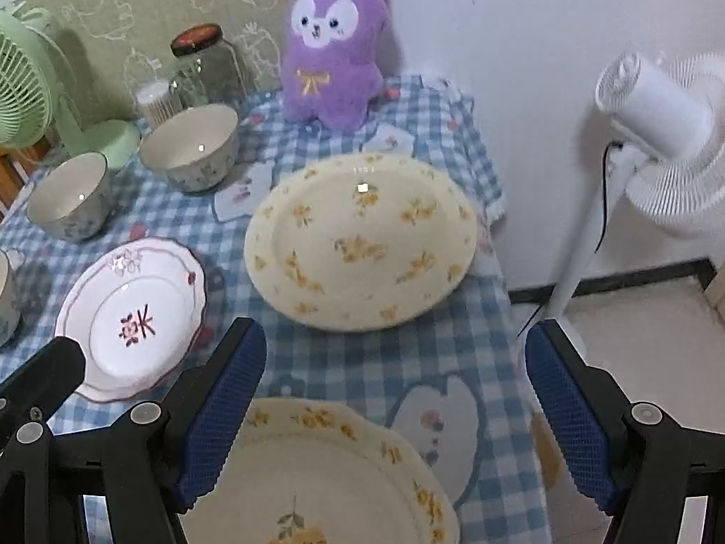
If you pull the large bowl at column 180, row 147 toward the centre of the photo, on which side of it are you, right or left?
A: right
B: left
A
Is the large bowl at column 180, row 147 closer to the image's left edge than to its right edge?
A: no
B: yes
B
